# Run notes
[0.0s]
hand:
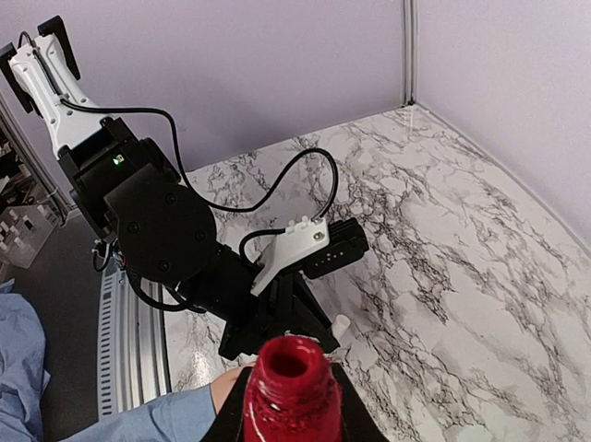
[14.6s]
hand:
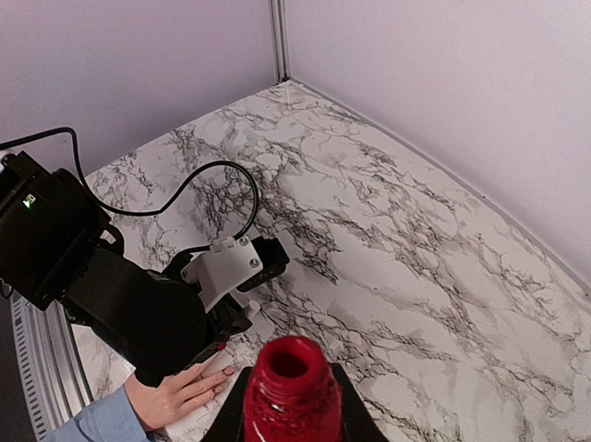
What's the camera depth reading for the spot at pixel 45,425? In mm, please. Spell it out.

three hundred two millimetres

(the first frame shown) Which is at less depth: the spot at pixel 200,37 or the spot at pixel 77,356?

the spot at pixel 77,356

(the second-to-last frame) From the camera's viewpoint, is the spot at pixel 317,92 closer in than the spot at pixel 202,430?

no

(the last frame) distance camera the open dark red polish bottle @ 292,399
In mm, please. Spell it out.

forty-eight millimetres

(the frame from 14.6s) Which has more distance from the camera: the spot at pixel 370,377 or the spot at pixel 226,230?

the spot at pixel 226,230

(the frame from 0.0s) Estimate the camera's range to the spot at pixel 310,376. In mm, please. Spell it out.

sixty-two millimetres

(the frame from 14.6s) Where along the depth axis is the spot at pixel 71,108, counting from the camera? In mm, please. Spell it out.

five hundred ninety-one millimetres

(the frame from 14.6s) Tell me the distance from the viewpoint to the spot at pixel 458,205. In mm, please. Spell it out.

five hundred ten millimetres

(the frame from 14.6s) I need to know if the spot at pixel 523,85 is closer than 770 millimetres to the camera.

yes

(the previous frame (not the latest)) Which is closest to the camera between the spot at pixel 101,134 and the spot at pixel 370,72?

the spot at pixel 101,134

